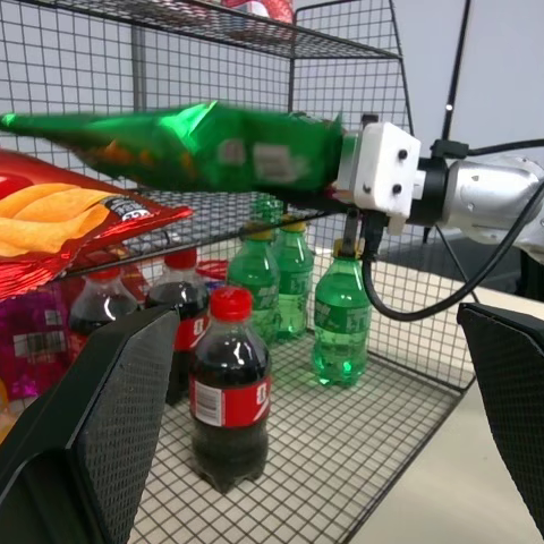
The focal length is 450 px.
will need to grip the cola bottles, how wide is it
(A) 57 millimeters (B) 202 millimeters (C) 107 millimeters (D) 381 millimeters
A
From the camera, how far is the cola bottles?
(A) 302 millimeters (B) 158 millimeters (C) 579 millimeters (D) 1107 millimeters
A
